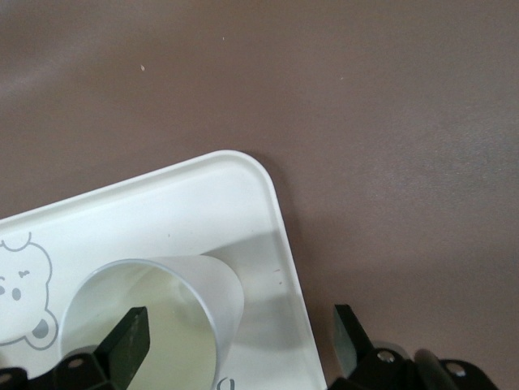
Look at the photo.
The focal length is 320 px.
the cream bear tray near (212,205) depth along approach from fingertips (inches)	2
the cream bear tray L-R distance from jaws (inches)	left by 1
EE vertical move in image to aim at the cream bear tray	up
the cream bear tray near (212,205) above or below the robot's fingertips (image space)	above
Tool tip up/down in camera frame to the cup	down
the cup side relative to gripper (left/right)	left
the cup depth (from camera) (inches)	8
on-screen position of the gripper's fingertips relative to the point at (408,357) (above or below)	above
